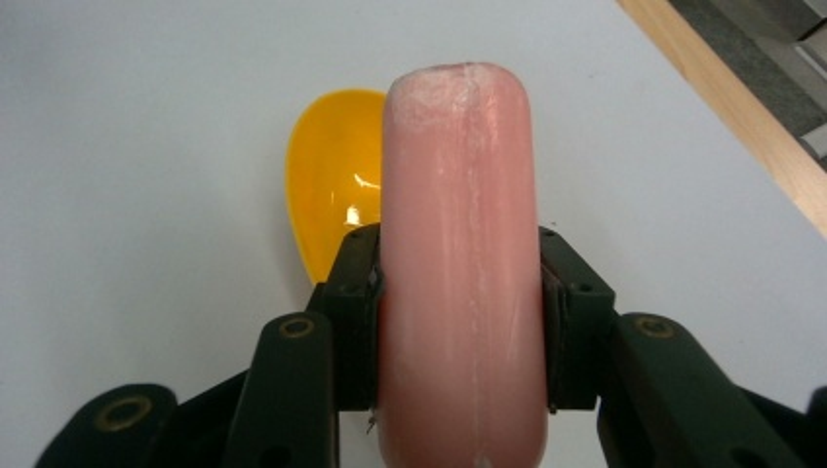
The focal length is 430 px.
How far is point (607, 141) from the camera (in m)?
0.235
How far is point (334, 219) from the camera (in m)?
0.168
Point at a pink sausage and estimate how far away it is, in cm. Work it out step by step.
Position in the image: (461, 408)
Endpoints: (381, 266), (539, 266)
Apparent size = 539 - 381 = 158 px
Real size: about 2.9 cm
Distance from the camera = focal length * real size / apparent size = 430 * 2.9 / 158 = 7.9 cm
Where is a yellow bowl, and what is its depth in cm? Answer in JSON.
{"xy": [334, 151], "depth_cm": 16.8}
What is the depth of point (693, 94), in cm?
25.2
